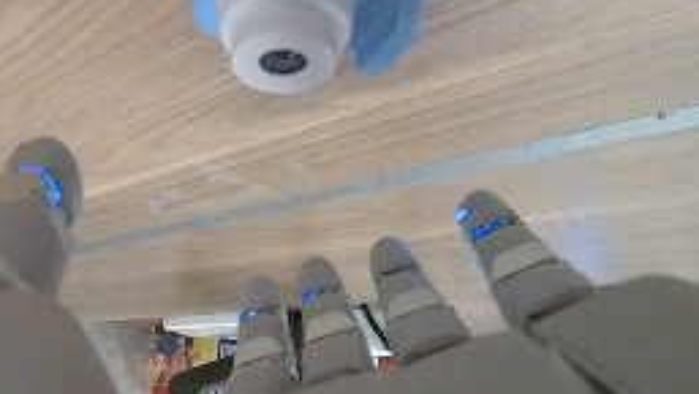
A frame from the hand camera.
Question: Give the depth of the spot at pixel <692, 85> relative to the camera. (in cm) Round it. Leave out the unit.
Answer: 27

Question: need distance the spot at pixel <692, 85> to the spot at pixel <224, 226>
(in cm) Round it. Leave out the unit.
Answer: 27

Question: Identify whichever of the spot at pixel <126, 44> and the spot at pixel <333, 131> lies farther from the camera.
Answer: spot at pixel <333, 131>

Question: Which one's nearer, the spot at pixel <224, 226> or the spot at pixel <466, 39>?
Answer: spot at pixel <466, 39>

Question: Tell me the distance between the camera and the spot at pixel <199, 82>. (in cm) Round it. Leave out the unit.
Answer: 26

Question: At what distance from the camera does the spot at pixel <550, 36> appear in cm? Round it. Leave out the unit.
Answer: 24

